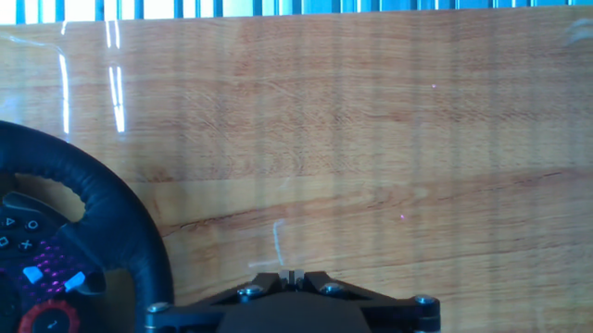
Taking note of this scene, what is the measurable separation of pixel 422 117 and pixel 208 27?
0.24 meters

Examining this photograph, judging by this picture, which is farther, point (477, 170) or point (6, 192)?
point (477, 170)

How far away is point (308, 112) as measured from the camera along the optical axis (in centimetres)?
42.6

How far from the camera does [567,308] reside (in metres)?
0.43

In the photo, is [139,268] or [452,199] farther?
[452,199]

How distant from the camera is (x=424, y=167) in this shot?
42.6 centimetres

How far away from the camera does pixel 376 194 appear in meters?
0.43

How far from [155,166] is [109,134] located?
56 millimetres

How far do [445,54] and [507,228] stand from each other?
0.615ft

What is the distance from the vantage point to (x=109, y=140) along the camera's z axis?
423mm

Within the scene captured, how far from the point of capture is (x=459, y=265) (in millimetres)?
426

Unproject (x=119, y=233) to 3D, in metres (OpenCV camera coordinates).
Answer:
(-0.140, 0.055, 0.329)

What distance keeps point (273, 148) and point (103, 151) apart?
0.562 feet

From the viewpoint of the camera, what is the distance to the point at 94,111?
42.3 centimetres

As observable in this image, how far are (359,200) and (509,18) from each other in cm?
23.9

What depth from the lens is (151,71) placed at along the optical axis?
16.68 inches

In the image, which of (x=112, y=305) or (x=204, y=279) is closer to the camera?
(x=112, y=305)

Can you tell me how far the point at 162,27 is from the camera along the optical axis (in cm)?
42.3

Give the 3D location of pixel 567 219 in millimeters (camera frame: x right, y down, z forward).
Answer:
(273, 58, 427)

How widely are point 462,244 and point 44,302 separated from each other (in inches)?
14.51

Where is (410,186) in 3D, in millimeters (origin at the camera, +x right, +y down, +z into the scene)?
(114, 24, 426)
